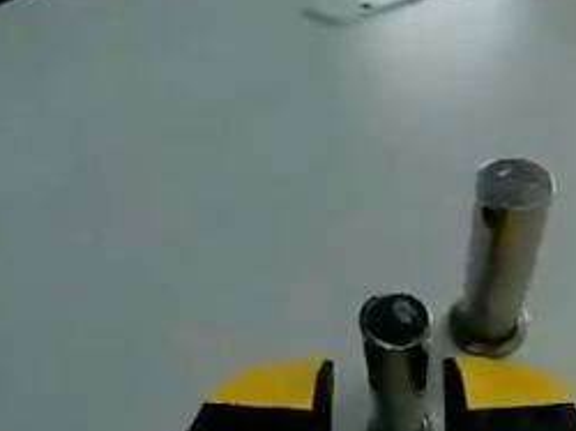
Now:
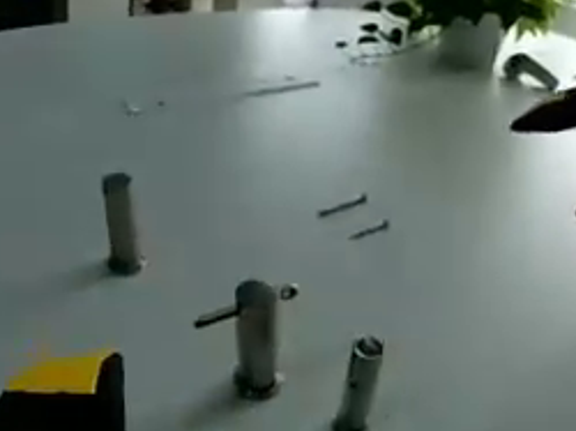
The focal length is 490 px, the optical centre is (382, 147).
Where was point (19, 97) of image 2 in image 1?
[140, 37]
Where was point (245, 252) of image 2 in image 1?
out of view
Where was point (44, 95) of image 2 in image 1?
[178, 26]
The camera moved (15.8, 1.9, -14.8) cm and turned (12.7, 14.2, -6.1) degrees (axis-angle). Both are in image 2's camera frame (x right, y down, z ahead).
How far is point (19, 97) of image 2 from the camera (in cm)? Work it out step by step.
Match in image 1: (140, 37)
Lens distortion: too large to triangulate
Depth ≈ 49.6 cm
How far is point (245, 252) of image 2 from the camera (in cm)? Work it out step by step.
Match in image 1: out of view, so can't triangulate
Depth ≈ 33.1 cm
